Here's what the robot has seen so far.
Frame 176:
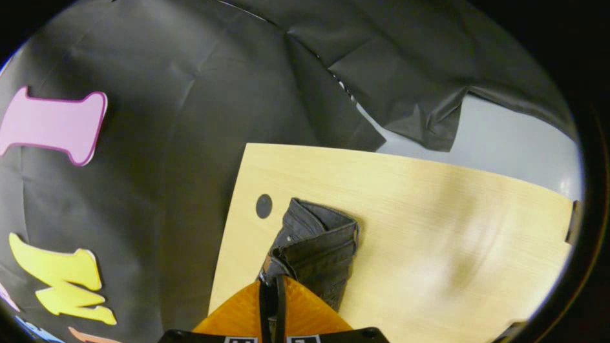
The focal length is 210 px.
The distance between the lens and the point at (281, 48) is 47.3 cm.
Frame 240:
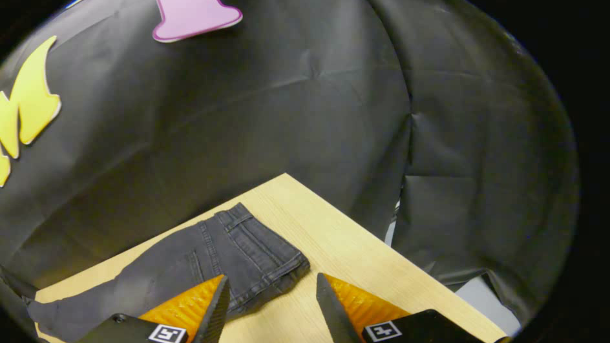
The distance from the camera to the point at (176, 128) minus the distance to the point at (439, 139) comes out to -22.9 cm.
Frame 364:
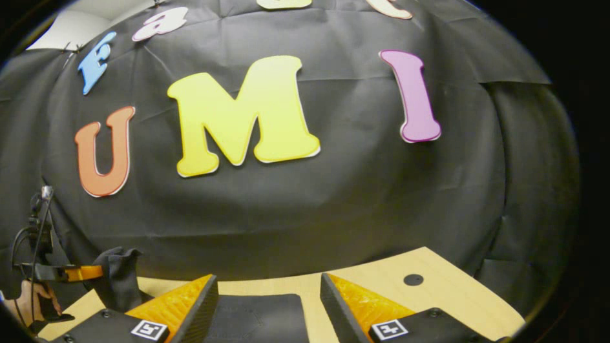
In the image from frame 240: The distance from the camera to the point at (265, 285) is 16.6 cm.
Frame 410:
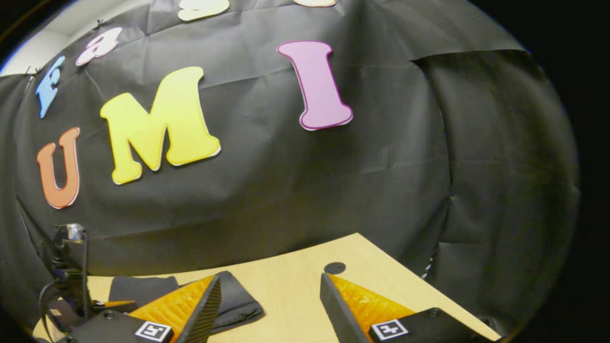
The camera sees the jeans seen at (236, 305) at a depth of 33.6 cm.
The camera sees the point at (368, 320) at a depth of 7.4 cm.
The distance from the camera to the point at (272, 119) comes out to 52.8 cm.
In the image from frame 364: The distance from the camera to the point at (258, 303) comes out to 36.9 cm.
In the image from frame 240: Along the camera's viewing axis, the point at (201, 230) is 26.1 cm out.
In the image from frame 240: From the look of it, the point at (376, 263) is 18.6 cm from the camera.
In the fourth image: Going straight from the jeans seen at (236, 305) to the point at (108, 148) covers 64.2 cm.
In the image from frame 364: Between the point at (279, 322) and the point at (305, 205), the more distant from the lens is the point at (305, 205).
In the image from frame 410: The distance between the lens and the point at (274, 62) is 52.3 cm.
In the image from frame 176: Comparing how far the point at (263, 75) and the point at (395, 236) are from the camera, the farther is the point at (263, 75).
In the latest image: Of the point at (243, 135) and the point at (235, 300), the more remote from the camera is the point at (243, 135).
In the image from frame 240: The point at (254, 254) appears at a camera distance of 20.8 cm.
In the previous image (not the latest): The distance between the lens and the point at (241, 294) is 44.4 cm.
